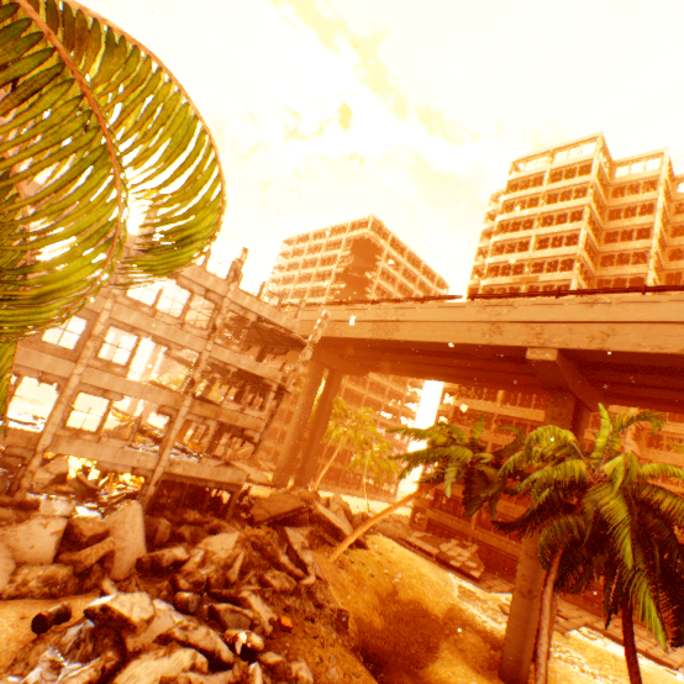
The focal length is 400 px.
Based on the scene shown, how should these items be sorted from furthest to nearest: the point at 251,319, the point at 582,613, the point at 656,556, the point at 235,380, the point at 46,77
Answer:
the point at 582,613
the point at 235,380
the point at 251,319
the point at 656,556
the point at 46,77

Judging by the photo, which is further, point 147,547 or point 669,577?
point 147,547

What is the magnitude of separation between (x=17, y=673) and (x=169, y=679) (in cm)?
426

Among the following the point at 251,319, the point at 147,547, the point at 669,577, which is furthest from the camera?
the point at 251,319

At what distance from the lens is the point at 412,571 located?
2771 centimetres

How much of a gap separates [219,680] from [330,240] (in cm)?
6572

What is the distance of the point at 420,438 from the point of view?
1997 cm

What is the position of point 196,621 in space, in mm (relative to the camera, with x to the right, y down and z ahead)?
(-4602, 8816, 12482)

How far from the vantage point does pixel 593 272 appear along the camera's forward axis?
146ft

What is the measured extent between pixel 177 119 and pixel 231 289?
18.4m

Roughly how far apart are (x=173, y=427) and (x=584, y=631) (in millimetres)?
32170

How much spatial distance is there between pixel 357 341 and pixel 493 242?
25.6 metres

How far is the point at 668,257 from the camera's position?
156ft

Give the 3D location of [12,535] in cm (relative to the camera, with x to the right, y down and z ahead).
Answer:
(-1158, 678, 1363)

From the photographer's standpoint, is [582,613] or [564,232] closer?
[582,613]

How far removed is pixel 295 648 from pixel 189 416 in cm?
1119

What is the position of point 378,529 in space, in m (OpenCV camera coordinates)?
(3.53, 18.46, 39.55)

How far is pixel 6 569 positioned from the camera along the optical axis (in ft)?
40.9

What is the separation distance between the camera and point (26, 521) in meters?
14.2

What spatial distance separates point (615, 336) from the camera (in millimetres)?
20575

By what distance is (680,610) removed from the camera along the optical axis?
12.7 m

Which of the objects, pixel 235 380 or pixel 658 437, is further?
pixel 658 437

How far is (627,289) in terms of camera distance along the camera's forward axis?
68.7 ft
